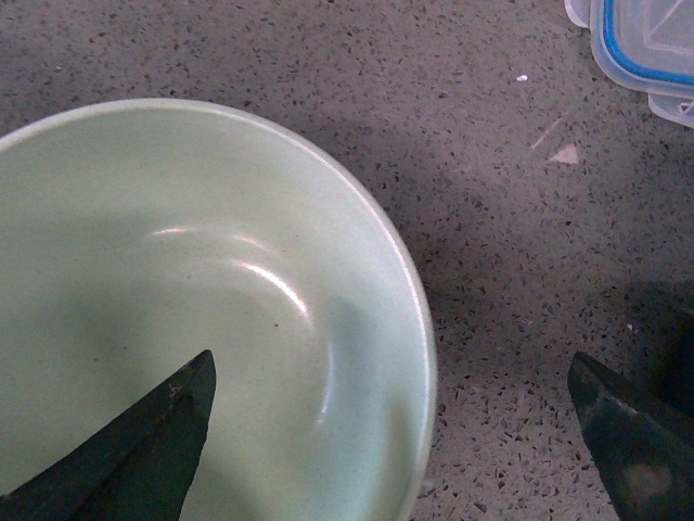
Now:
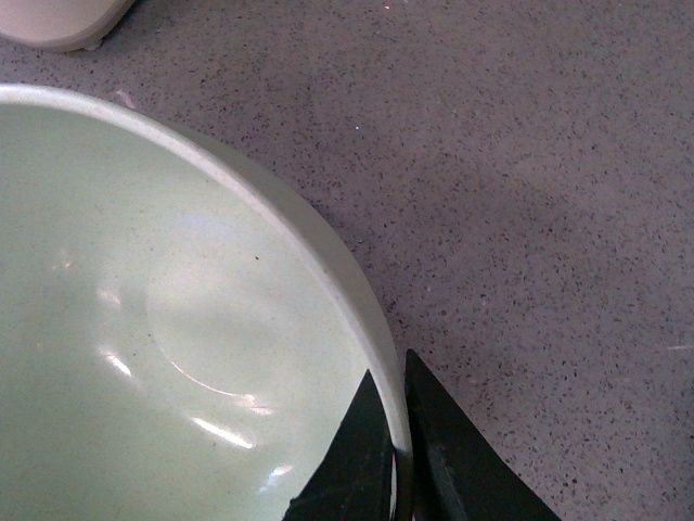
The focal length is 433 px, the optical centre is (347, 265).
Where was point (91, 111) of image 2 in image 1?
moved
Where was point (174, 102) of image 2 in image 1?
out of view
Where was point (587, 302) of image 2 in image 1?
[395, 77]
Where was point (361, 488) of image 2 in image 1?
on the gripper
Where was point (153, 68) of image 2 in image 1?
out of view
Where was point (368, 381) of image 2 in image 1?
on the gripper
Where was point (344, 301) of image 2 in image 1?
moved
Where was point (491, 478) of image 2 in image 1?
on the gripper
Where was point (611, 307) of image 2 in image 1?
[429, 77]
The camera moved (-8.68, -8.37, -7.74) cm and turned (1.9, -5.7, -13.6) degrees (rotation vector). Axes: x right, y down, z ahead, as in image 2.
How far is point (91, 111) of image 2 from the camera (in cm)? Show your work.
Same point in image 1: it moved, so can't triangulate
Depth by eye ~ 6.8 cm
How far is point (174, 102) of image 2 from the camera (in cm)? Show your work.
Same point in image 1: out of view, so can't triangulate
Depth by eye ~ 27.9 cm
